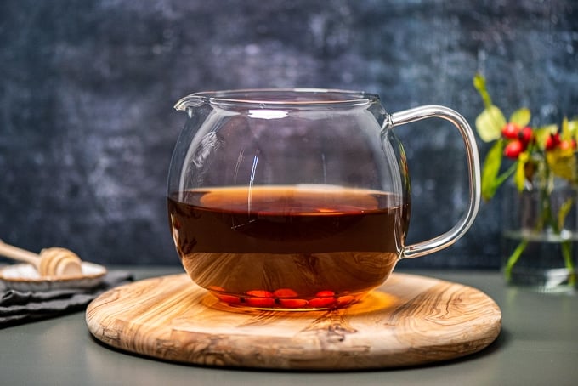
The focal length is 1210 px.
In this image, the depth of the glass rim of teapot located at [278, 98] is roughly 78.1 cm.
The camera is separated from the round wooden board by 65.5 cm.
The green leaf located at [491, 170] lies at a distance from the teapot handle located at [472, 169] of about 19.6 cm.
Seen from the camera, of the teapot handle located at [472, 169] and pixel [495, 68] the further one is pixel [495, 68].
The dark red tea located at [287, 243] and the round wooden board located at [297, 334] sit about 5.4 cm from each other.
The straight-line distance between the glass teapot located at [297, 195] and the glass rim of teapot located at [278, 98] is 10.5 cm.
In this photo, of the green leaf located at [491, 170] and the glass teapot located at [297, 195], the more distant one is the green leaf.
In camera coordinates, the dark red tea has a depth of 68.0 cm.
